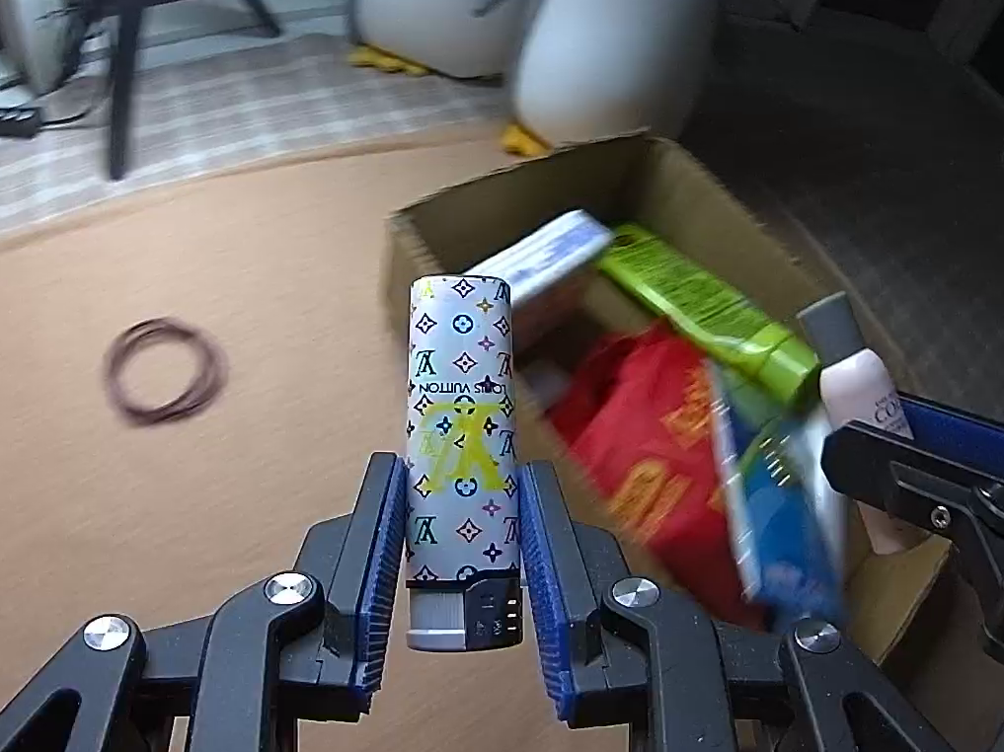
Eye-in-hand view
If this photo were flipped top-to-bottom, would the slim white tube at (460, 320) appear to the left or right of the bottle at (855, 382)?
left
Suppose the bottle at (855, 382) gets nudged to the left in the picture; would it end up more centred?
yes
If I tell someone to run a cable straight from the camera to one object, which needs more cable, the green tube at (668, 284) or the slim white tube at (460, 320)?
the green tube
With x set to the red pouch's center column, would img[:, :x] contain the slim white tube at (460, 320)'s center?
yes
If this photo were rotated 180 degrees, which would then sit nearer the bottom edge, the green tube at (668, 284) or the red pouch?
the green tube
Suppose a depth sensor read the green tube at (668, 284) as exactly as far away as the slim white tube at (460, 320), and the reading for the slim white tube at (460, 320) was accurate. Was the reading for the green tube at (668, 284) too low or too high?
too low
